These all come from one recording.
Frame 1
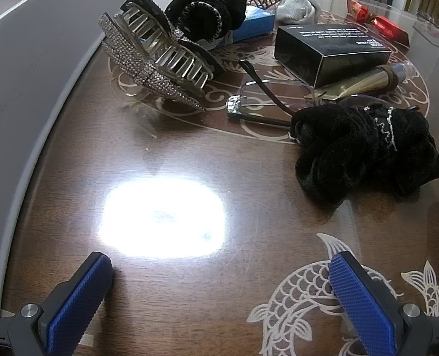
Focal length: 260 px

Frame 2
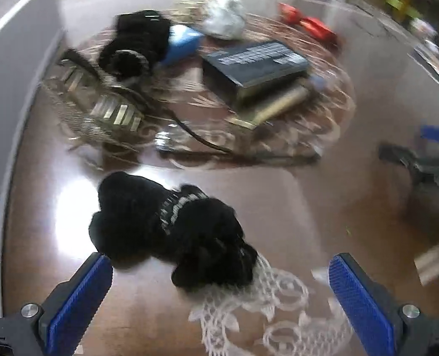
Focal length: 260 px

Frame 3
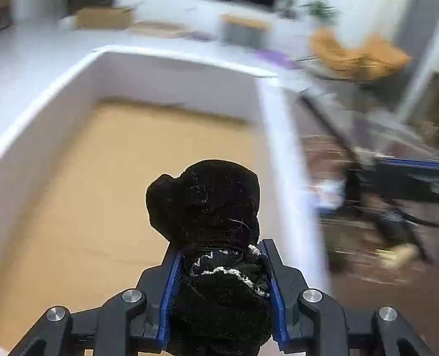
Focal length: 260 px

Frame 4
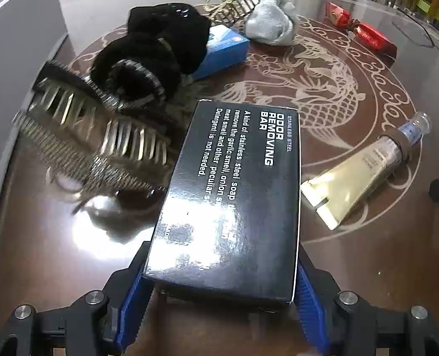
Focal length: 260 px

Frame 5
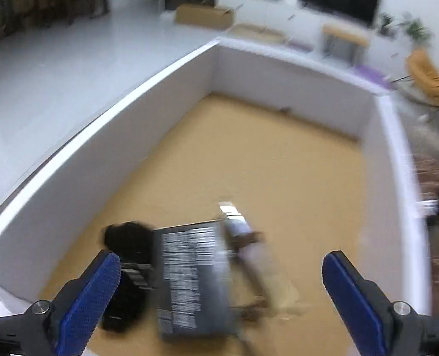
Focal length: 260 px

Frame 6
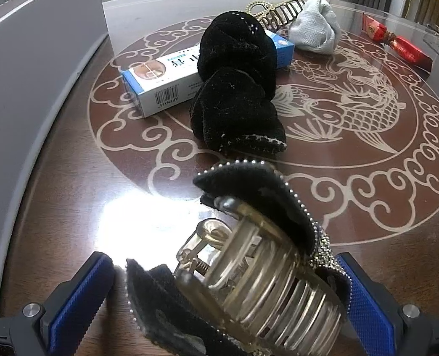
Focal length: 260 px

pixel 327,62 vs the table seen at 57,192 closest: table seen at 57,192
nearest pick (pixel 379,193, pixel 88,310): pixel 88,310
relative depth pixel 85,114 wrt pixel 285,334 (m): 0.114
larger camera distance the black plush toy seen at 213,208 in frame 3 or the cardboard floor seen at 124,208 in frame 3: cardboard floor
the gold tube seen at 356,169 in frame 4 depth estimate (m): 0.150
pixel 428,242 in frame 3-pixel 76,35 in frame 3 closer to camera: pixel 428,242 in frame 3
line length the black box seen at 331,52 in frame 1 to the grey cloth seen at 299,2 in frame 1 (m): 0.149
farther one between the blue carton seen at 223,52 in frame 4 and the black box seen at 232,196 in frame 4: blue carton
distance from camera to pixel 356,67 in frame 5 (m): 2.228
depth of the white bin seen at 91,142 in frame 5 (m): 0.238
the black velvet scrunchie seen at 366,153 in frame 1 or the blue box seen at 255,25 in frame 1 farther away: blue box
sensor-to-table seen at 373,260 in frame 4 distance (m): 0.130
